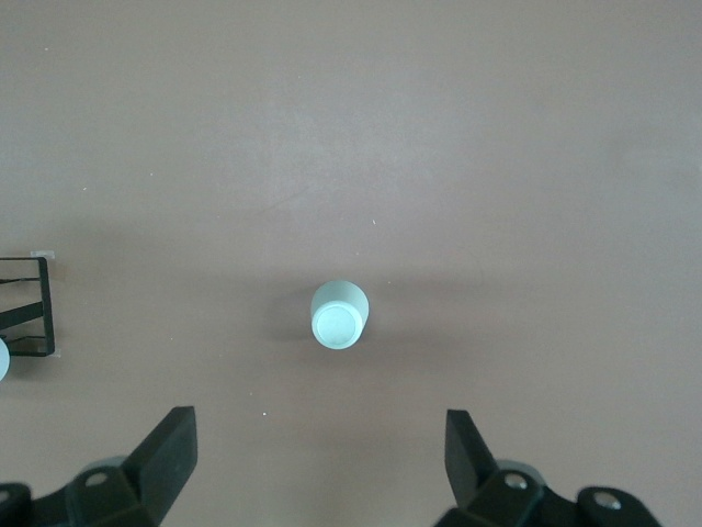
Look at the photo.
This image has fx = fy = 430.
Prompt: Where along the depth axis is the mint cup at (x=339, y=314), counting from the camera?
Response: Roughly 47.0 cm from the viewpoint.

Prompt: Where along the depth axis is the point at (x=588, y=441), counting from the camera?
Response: Roughly 57.8 cm from the viewpoint.

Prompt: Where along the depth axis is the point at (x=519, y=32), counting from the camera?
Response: Roughly 50.8 cm from the viewpoint.

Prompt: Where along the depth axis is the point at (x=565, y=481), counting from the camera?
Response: Roughly 58.6 cm from the viewpoint.

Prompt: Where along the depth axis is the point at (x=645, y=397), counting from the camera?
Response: Roughly 56.9 cm from the viewpoint.

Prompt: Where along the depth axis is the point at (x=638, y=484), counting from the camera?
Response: Roughly 58.6 cm from the viewpoint.

